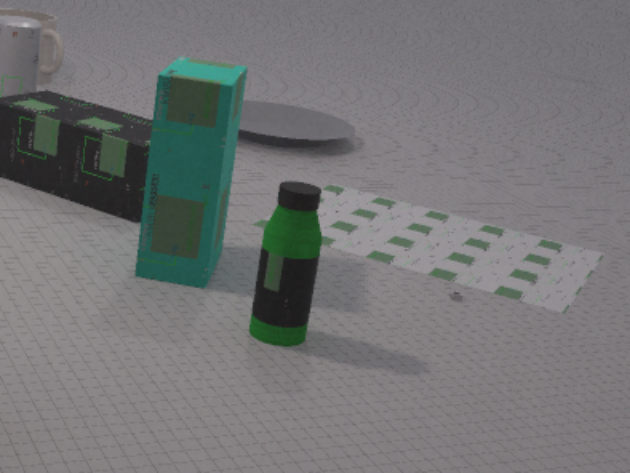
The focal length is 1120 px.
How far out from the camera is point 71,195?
1055mm

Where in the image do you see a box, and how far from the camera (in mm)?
(69, 151), 1044 mm

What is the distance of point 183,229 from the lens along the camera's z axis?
0.883m

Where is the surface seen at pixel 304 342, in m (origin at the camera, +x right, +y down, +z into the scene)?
(-0.008, 0.078, 0.829)

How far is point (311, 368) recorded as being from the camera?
78.8 centimetres

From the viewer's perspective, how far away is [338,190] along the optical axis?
123.8cm

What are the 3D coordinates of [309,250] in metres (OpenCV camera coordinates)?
(-0.004, 0.010, 0.797)

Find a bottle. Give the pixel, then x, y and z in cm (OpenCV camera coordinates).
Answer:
[288, 267], at (-1.9, 2.2, 79.6)

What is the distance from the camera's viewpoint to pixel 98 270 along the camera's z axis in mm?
897

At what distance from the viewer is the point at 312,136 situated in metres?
1.454

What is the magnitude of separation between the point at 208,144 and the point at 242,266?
0.464 feet

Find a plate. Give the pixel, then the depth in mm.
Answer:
(290, 125), 1498 mm

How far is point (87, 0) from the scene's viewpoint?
240.1cm

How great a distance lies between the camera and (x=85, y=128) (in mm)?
1031
